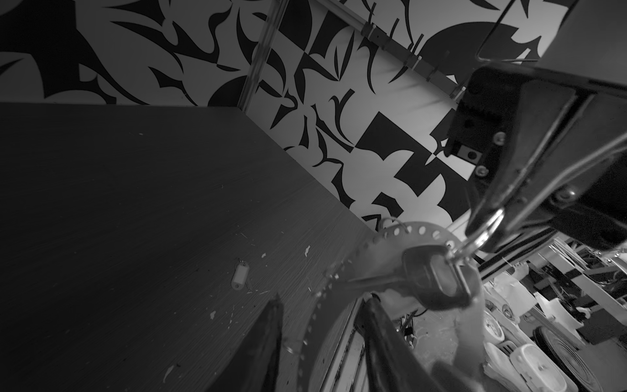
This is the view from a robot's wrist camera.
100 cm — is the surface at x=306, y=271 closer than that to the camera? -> yes
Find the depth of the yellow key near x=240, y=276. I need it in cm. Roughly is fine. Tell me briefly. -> Around 39 cm.
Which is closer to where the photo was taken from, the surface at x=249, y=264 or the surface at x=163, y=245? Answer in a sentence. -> It looks like the surface at x=163, y=245 is nearer.
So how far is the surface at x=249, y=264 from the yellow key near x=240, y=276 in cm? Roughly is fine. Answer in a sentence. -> I get 3 cm.
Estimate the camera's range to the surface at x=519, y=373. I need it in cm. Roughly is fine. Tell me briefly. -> Roughly 52 cm from the viewpoint.
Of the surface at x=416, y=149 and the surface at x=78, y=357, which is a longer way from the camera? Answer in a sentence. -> The surface at x=416, y=149 is the farther one.
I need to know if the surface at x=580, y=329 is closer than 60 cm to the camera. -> no
